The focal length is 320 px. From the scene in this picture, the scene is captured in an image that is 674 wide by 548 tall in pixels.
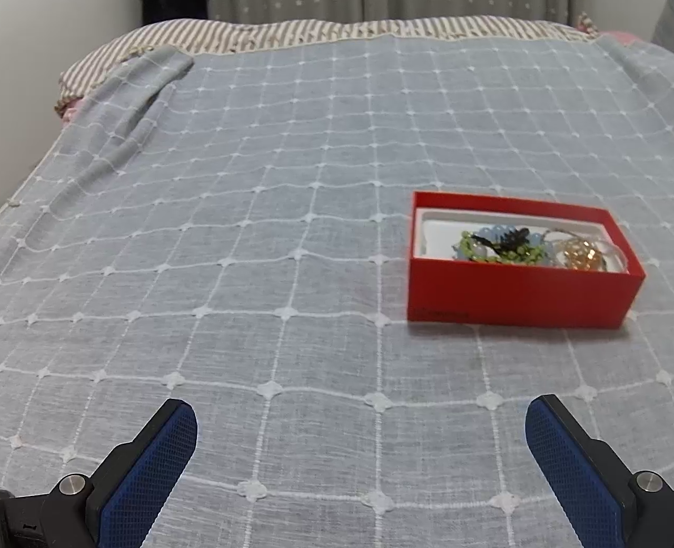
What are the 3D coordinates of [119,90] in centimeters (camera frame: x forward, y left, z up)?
(69.0, 49.9, 41.0)

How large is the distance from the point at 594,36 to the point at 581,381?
0.88 metres

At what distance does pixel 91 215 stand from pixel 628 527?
0.62 metres

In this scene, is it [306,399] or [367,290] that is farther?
[367,290]

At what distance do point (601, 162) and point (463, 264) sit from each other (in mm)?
434

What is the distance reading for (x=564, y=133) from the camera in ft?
1.76

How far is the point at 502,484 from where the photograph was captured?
17.2 cm

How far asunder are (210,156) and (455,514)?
0.59m

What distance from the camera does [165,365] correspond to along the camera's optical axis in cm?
25.9

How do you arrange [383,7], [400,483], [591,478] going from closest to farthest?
[591,478], [400,483], [383,7]

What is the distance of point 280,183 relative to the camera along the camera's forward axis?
47.3 cm

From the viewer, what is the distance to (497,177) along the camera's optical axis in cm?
44.8

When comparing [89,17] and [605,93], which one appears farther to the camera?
[89,17]

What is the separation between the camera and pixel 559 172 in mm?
453

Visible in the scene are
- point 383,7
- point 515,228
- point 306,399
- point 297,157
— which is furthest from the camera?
point 383,7

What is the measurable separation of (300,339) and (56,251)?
1.279 ft

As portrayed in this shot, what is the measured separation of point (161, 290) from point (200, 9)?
2.42m

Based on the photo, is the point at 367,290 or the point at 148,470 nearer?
the point at 148,470

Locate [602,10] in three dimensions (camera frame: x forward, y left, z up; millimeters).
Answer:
(1255, -1337, 1381)

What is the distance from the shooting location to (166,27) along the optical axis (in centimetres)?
80.5

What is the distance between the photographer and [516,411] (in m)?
0.21

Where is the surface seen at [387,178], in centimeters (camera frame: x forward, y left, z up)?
(45.8, -6.2, 11.7)

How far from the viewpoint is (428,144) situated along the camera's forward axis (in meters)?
0.54
